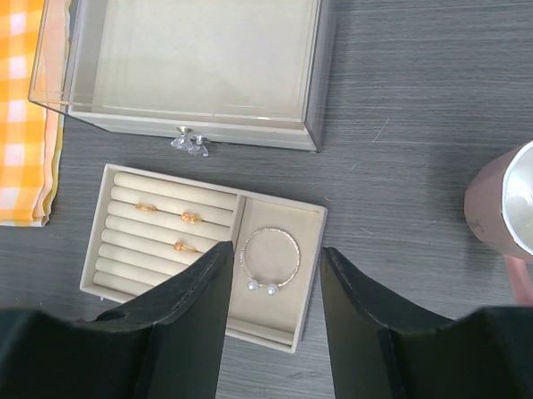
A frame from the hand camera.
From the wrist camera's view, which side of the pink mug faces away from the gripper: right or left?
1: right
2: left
1: right
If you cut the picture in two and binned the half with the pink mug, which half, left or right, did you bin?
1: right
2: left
1: right
